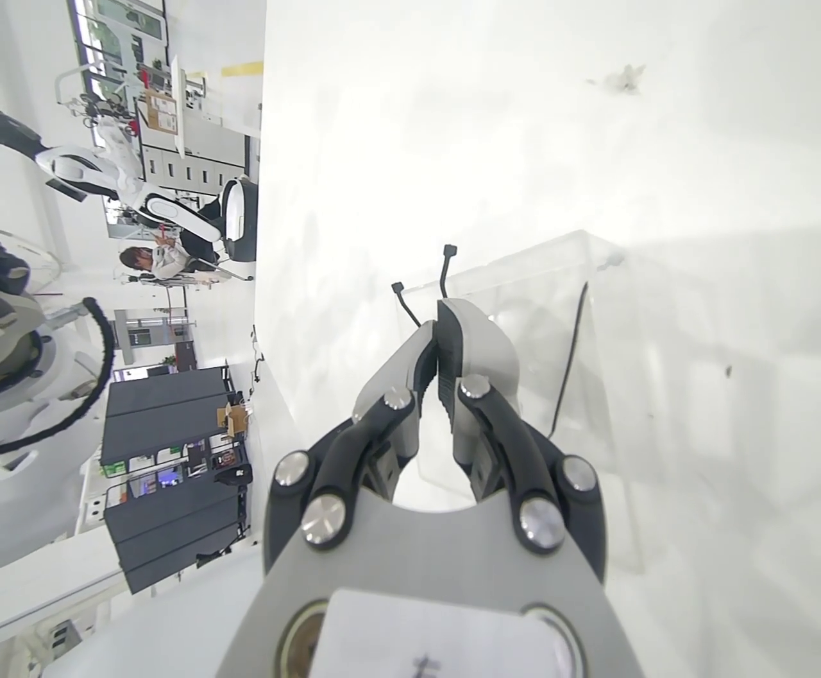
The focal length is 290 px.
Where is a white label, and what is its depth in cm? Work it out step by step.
Pixel: (372, 634)
Edges: (321, 633), (550, 633)
Span in pixels = 550 - 321 = 229 px
True span ≈ 3.5 cm
Distance from the camera = focal length * true span / span in pixels = 290 * 3.5 / 229 = 4.4 cm
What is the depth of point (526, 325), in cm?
13.7
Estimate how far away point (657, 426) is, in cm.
10.2
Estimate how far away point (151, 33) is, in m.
3.978
